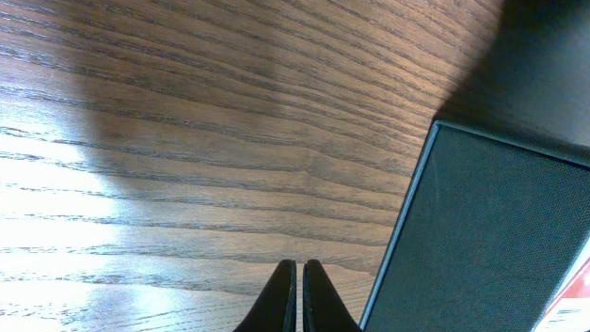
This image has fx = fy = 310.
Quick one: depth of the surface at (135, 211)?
11.3 cm
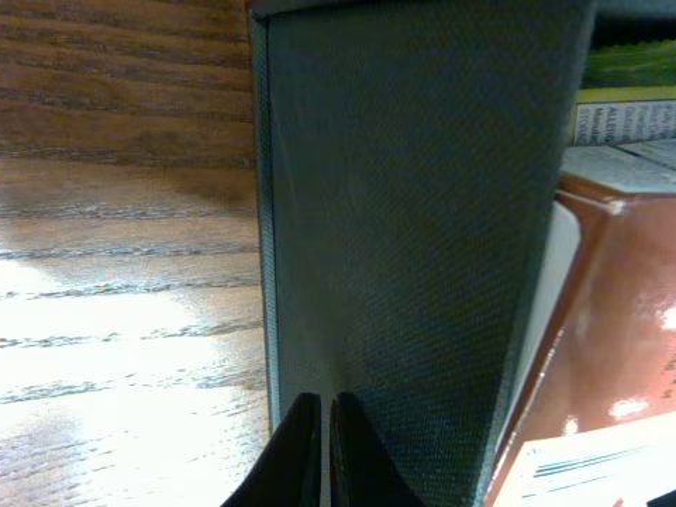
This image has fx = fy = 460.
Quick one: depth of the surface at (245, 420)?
14.6 cm
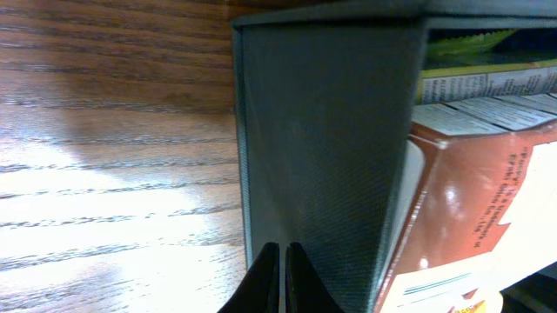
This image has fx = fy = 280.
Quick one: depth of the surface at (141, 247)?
12.3 cm
